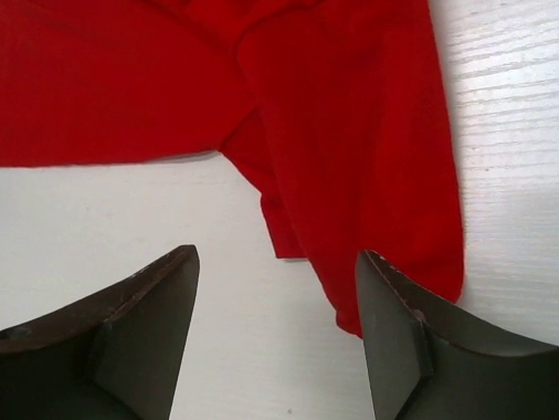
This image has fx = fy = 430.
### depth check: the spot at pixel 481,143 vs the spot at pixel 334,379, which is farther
the spot at pixel 334,379

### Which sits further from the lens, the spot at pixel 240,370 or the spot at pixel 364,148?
the spot at pixel 240,370

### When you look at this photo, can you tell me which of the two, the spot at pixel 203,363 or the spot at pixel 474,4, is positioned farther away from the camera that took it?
the spot at pixel 203,363

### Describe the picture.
A crumpled red cloth item lies on a pale surface, with two dark gripper fingers at the bottom of the view.

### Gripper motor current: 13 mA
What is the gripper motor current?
13 mA

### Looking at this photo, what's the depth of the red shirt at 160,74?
about 27.9 centimetres

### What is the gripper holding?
The gripper doesn't appear to be holding anything; its jaws are open.

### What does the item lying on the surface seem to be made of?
It seems to be made of soft fabric.

